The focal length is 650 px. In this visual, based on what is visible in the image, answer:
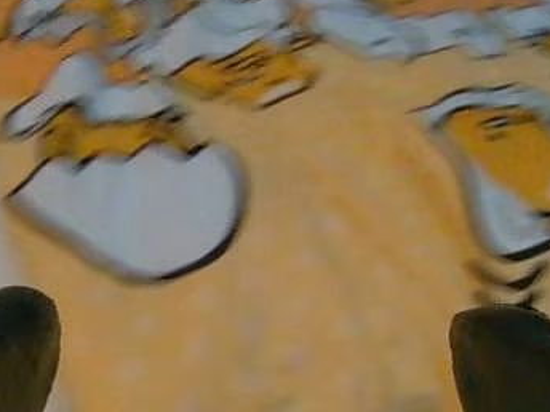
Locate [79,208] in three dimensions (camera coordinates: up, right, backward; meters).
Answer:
(-0.002, -0.112, -0.363)

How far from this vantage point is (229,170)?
405 mm

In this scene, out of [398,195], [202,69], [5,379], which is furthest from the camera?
[202,69]

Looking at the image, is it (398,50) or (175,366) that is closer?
(175,366)

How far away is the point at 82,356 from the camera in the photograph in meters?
0.284

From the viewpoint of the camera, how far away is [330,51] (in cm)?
59.5

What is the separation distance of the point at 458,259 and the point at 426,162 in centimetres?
9.7

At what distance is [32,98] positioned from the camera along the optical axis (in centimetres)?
46.6

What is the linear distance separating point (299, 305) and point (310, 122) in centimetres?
18.2

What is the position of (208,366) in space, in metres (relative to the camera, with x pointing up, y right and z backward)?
(-0.073, -0.030, -0.287)

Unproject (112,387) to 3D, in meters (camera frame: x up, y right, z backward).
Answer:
(-0.080, -0.071, -0.275)

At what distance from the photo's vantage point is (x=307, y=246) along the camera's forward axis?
1.165ft

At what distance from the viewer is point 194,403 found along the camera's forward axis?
0.275 m

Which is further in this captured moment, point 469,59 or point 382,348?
point 469,59

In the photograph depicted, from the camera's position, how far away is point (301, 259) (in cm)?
34.6

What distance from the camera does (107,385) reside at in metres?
0.275

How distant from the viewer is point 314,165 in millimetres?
420

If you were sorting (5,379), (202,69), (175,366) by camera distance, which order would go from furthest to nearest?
(202,69) > (175,366) > (5,379)

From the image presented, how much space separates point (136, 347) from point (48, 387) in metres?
0.198

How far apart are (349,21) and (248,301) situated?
44.0 cm

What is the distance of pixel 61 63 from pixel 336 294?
318 mm

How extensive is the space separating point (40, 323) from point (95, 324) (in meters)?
0.214
